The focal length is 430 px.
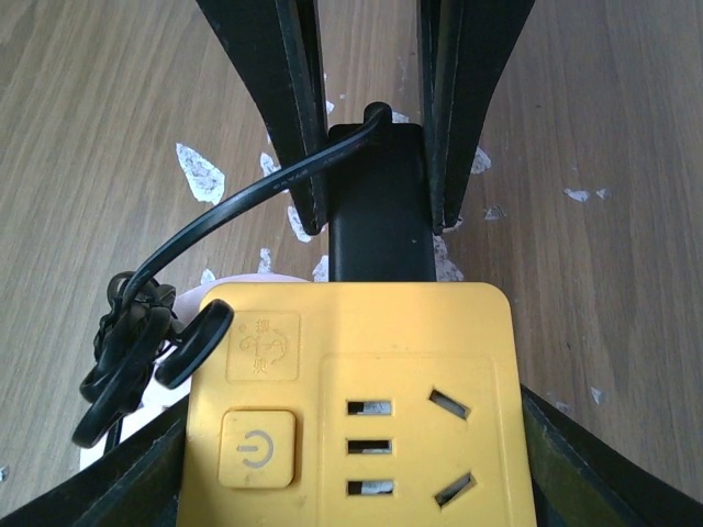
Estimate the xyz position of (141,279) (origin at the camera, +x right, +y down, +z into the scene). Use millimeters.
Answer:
(-39, 3, 79)

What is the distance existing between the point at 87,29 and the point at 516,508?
0.905ft

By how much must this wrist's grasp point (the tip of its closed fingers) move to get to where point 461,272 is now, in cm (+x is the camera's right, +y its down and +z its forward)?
(4.4, -3.0, 7.9)

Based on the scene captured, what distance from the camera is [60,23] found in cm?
22.1

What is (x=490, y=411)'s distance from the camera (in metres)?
0.07

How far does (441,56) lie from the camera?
8.1 centimetres

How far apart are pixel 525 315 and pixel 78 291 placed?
180 mm

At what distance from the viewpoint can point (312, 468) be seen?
0.232ft

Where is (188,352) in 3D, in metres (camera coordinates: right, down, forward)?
(-0.028, 0.015, 0.073)

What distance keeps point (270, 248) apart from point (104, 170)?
86 millimetres

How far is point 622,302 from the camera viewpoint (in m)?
0.17

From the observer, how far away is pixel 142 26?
221mm

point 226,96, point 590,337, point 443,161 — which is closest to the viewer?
point 443,161

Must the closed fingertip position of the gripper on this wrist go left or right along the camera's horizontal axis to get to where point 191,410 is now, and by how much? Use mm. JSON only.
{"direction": "left", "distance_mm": 28}

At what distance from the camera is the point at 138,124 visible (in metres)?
0.20

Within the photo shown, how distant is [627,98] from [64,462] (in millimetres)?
284

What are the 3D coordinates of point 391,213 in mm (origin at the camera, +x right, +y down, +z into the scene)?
(9, -12, 103)

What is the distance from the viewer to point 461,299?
0.08m

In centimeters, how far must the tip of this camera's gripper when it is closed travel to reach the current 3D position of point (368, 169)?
5.8

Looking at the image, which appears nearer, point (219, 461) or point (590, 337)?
point (219, 461)

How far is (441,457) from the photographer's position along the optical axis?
0.07 m

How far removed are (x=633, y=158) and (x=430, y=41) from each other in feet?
0.49

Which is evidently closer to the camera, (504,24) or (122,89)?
(504,24)

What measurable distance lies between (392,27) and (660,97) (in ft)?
0.44

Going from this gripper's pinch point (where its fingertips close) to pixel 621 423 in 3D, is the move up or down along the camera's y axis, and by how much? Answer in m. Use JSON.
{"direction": "down", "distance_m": 0.025}

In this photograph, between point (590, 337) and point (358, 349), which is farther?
point (590, 337)

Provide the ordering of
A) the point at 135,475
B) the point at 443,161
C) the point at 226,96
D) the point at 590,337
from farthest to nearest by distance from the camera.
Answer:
1. the point at 226,96
2. the point at 590,337
3. the point at 443,161
4. the point at 135,475
